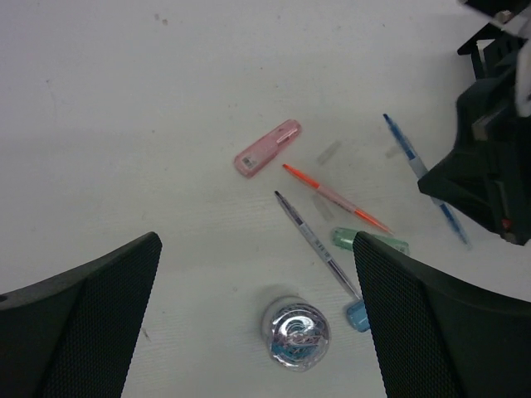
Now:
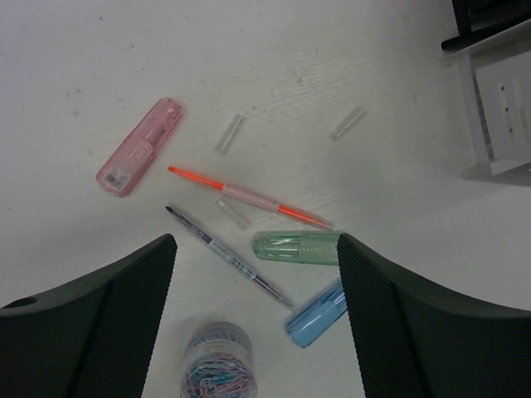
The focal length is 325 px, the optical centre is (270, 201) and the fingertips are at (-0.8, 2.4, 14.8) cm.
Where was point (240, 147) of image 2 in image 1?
[334, 162]
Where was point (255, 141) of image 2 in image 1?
[344, 160]
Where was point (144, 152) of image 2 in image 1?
[272, 149]
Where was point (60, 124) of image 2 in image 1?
[218, 122]
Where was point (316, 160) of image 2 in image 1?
[385, 183]
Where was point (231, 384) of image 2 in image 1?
[306, 337]
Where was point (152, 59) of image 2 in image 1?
[287, 95]
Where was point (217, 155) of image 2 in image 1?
[317, 164]
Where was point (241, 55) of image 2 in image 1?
[344, 105]
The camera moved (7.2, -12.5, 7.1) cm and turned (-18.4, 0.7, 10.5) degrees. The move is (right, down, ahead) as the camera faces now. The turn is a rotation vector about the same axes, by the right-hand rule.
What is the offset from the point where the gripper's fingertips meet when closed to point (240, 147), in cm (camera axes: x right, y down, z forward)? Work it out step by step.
Match in image 1: (334, 162)
Lens distortion: small
Corrected for the turn = (334, 162) rotated by (18.4, -0.7, -10.5) degrees = (317, 36)
Shift in y = 36 - 147 = -111 px
Pixels from centre = 36 - 201 = -165 px
Depth = (focal length * move down - pixels from centre * move ahead) / shift = (325 * (-12.5) - (-165) * 7.1) / (-111) = (-4062.5 - (-1171.5)) / (-111) = -2891 / (-111) = 26.0 cm
Right of the camera = (x - centre x) * depth / focal length = (240 - 270) * 26.0 / 325 = -2.4 cm
Down from the camera = (y - centre y) * depth / focal length = (147 - 201) * 26.0 / 325 = -4.3 cm
Offset = (right, down, depth) - fingertips = (-2.4, -4.3, 26.0) - (-0.8, 2.4, 14.8) = (-1.6, -6.7, 11.2) cm
Between the fingers? no
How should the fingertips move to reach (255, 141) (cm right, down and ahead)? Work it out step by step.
Match in image 1: (344, 160)
Lens distortion: small
Corrected for the turn = (344, 160) rotated by (18.4, -0.7, -10.5) degrees = (328, 32)
Shift in y = 32 - 141 = -109 px
Pixels from centre = 32 - 201 = -169 px
Depth = (focal length * move down - pixels from centre * move ahead) / shift = (325 * (-12.5) - (-169) * 7.1) / (-109) = (-4062.5 - (-1199.9)) / (-109) = -2862.6 / (-109) = 26.3 cm
Right of the camera = (x - centre x) * depth / focal length = (255 - 270) * 26.3 / 325 = -1.2 cm
Down from the camera = (y - centre y) * depth / focal length = (141 - 201) * 26.3 / 325 = -4.9 cm
Offset = (right, down, depth) - fingertips = (-1.2, -4.9, 26.3) - (-0.8, 2.4, 14.8) = (-0.4, -7.3, 11.5) cm
Between the fingers? no
